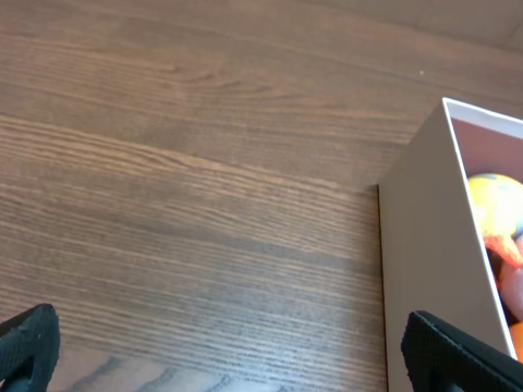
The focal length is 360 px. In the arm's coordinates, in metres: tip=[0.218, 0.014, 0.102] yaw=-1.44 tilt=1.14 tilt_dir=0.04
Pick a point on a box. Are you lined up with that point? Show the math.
Box: pixel (470, 141)
Where the gripper would land if it went straight down: below the image
Error right in the image: about 0.184 m
Error up in the image: about 0.159 m
Image right, in the arm's axes = (cos(yaw), sin(yaw)) = (cos(-1.44), sin(-1.44)) = (0.130, -0.991)
Image up, in the arm's axes = (-sin(yaw), cos(yaw)) = (0.991, 0.130)
Move = error right * image right + error up * image up = 0.184 * (0.130, -0.991) + 0.159 * (0.991, 0.130) = (0.181, -0.162) m
Goal = tip + move = (0.218, 0.014) + (0.181, -0.162) = (0.399, -0.148) m
Length of the move = sqrt(0.181^2 + (-0.162)^2) = 0.243 m
Lined up (within 0.02 m)? 0.243 >= 0.02, so no
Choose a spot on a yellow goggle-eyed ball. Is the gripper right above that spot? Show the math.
Yellow goggle-eyed ball: pixel (505, 203)
Where the gripper would land if it went straight down: below the image
Error right in the image: about 0.200 m
Error up in the image: about 0.114 m
Image right, in the arm's axes = (cos(yaw), sin(yaw)) = (cos(-1.44), sin(-1.44)) = (0.130, -0.991)
Image up, in the arm's axes = (-sin(yaw), cos(yaw)) = (0.991, 0.130)
Move = error right * image right + error up * image up = 0.200 * (0.130, -0.991) + 0.114 * (0.991, 0.130) = (0.139, -0.183) m
Goal = tip + move = (0.218, 0.014) + (0.139, -0.183) = (0.357, -0.169) m
Length of the move = sqrt(0.139^2 + (-0.183)^2) = 0.230 m
Lined up (within 0.02 m)? 0.230 >= 0.02, so no
